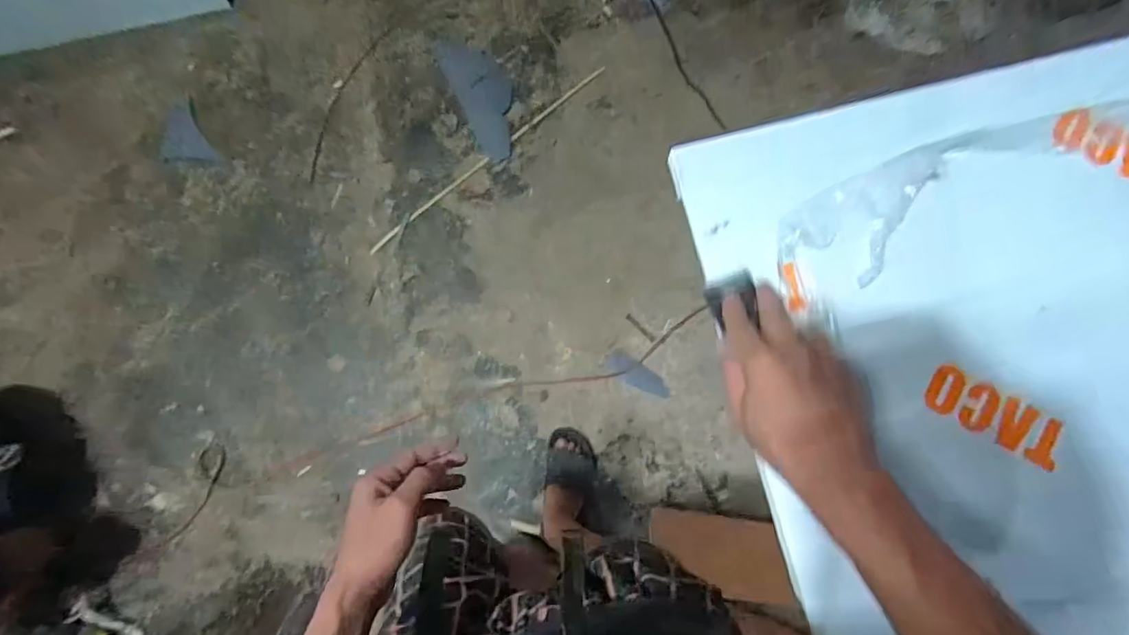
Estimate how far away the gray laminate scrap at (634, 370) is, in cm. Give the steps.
Edges: (608, 355), (668, 397)
Real size ≈ 17.9 cm
Size in the image = √((668 − 608)² + (397 − 355)²) = 73 px
Focal length ≈ 540 px
Depth = focal length × real size / size in the image = 540 × 17.9 / 73 = 132.4 cm
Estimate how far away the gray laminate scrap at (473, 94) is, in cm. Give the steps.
Edges: (447, 41), (503, 159)
Real size ≈ 34.7 cm
Size in the image = √((503 − 447)² + (159 − 41)²) = 131 px
Depth = focal length × real size / size in the image = 540 × 34.7 / 131 = 143.0 cm
